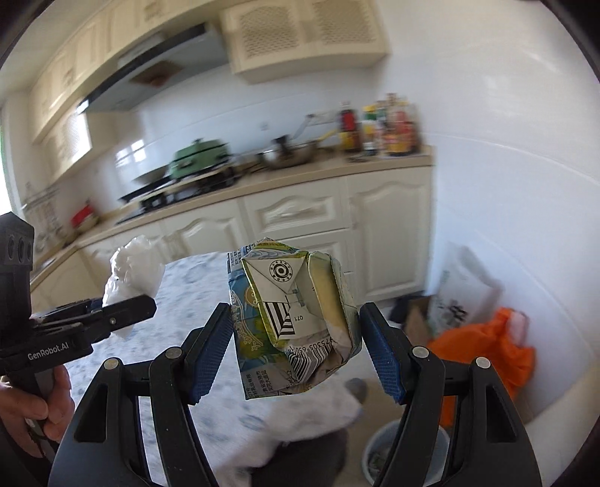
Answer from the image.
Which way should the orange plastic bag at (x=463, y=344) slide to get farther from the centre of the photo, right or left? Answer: right
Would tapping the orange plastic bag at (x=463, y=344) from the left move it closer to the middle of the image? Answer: no
